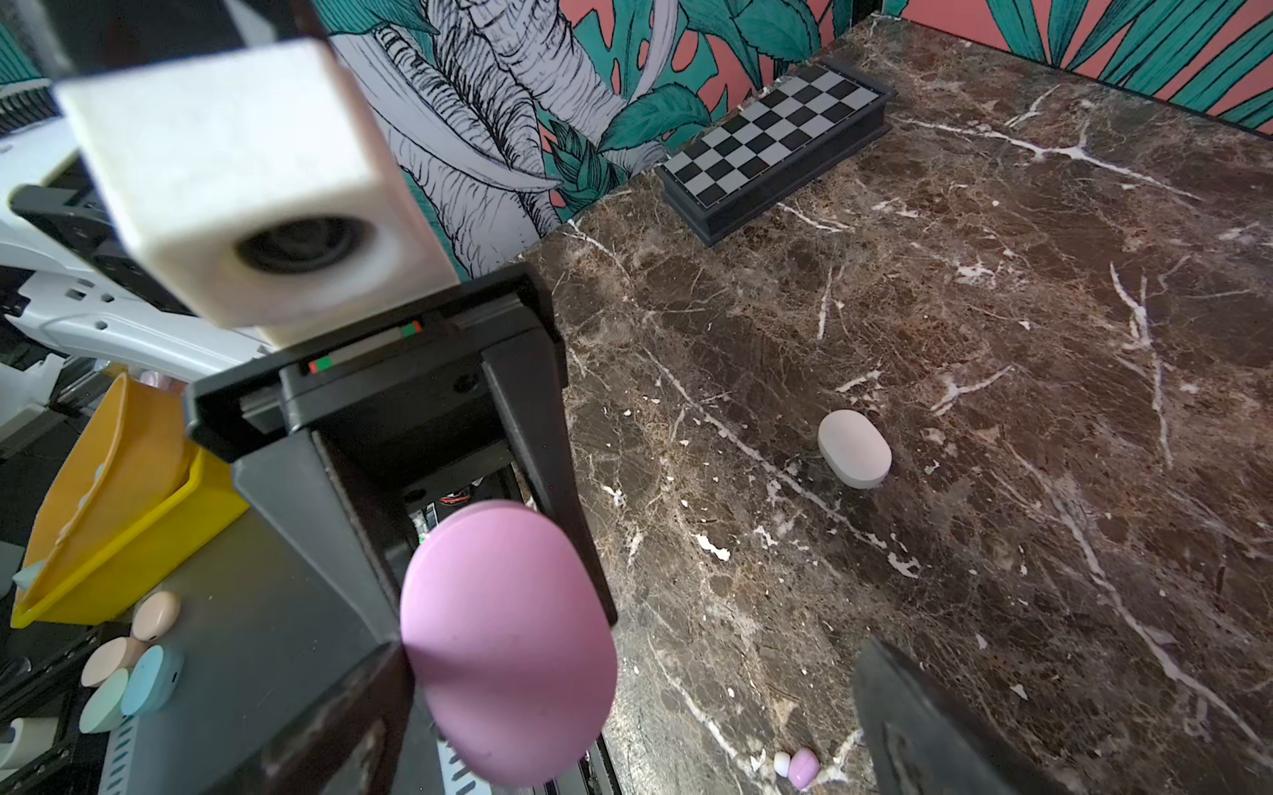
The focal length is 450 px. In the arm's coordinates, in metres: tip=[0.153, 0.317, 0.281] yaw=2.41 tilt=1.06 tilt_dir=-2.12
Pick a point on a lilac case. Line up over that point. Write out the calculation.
Lilac case: pixel (510, 654)
Going straight down, the gripper lands at: (742, 702)
Error right in the picture ≈ -0.024 m
Error up in the picture ≈ 0.003 m
Picture right, in the arm's axes = (cos(yaw), sin(yaw)) = (cos(2.41), sin(2.41)) = (-0.744, 0.668)
Picture up, in the arm's axes = (-sin(yaw), cos(yaw)) = (-0.668, -0.744)
Move = error right × picture right + error up × picture up = -0.024 × (-0.744, 0.668) + 0.003 × (-0.668, -0.744) = (0.016, -0.018) m
Goal = tip + move = (0.153, 0.317) + (0.016, -0.018) = (0.169, 0.299) m
Length of the move = √(0.016² + (-0.018)²) = 0.024 m
Already lined up (within 0.02 m)? 0.024 ≥ 0.02, so no
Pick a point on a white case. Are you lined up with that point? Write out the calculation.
White case: pixel (853, 449)
Going straight down, the gripper lands at: (742, 702)
Error right in the picture ≈ 0.108 m
Error up in the picture ≈ 0.154 m
Picture right, in the arm's axes = (cos(yaw), sin(yaw)) = (cos(2.41), sin(2.41)) = (-0.744, 0.668)
Picture up, in the arm's axes = (-sin(yaw), cos(yaw)) = (-0.668, -0.744)
Move = error right × picture right + error up × picture up = 0.108 × (-0.744, 0.668) + 0.154 × (-0.668, -0.744) = (-0.183, -0.042) m
Goal = tip + move = (0.153, 0.317) + (-0.183, -0.042) = (-0.030, 0.275) m
Length of the move = √((-0.183)² + (-0.042)²) = 0.188 m
Lined up (within 0.02 m)? 0.188 ≥ 0.02, so no
